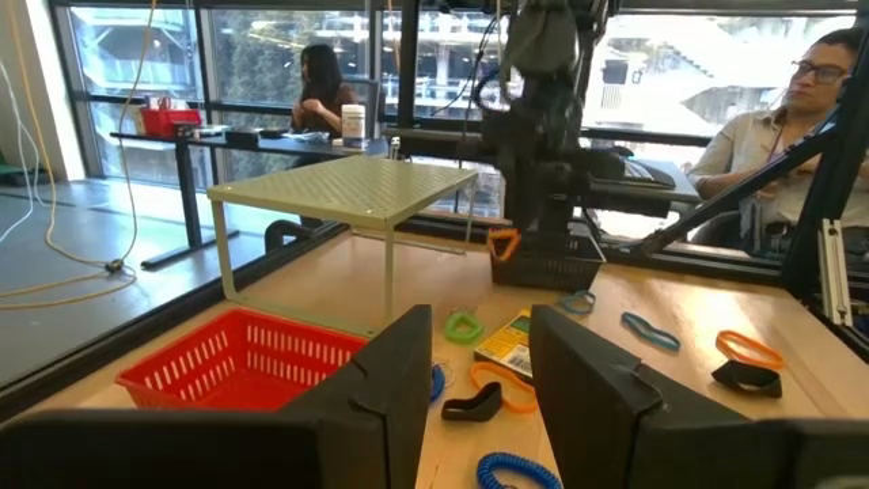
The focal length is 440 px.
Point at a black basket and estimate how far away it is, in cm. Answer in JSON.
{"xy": [553, 262], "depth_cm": 57.3}
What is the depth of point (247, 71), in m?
3.366
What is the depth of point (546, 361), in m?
0.091
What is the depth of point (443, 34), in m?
2.902
